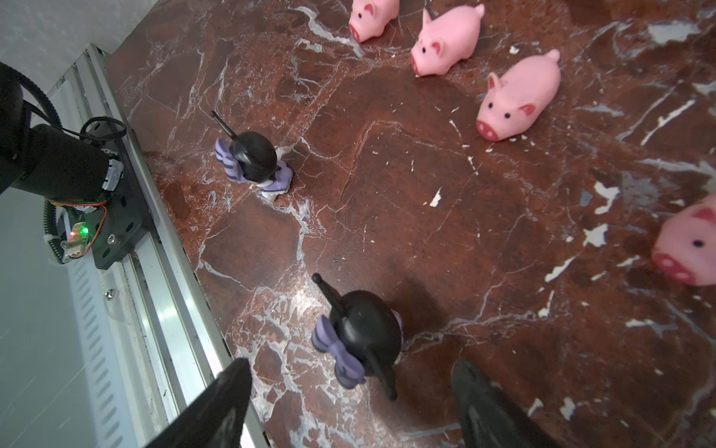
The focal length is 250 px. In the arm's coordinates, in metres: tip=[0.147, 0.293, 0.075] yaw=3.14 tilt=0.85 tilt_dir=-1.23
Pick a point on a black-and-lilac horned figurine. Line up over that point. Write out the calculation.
Black-and-lilac horned figurine: pixel (360, 337)
Where the gripper would land: (353, 366)
Offset right in the image ≈ 0.002 m
Offset up in the image ≈ 0.010 m
Image right, in the arm's axes = (cos(yaw), sin(yaw)) = (cos(3.14), sin(3.14)) = (-1.000, 0.002)
Image up, in the arm's axes = (-sin(yaw), cos(yaw)) = (-0.002, -1.000)
Move = offset right · image right + offset up · image up = 0.002 · (-1.000, 0.002) + 0.010 · (-0.002, -1.000) = (-0.002, -0.010) m
Goal = tip + move = (0.147, 0.293) + (-0.002, -0.010) = (0.145, 0.283) m
Length of the move = √((-0.002)² + (-0.010)²) = 0.010 m
Lined up already (within 0.02 m)? 0.010 < 0.02, so yes
